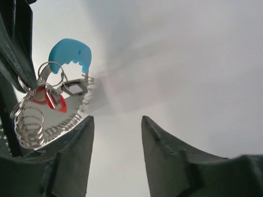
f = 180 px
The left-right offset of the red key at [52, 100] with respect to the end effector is 6 cm left.
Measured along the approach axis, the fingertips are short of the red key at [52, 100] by 2 cm.
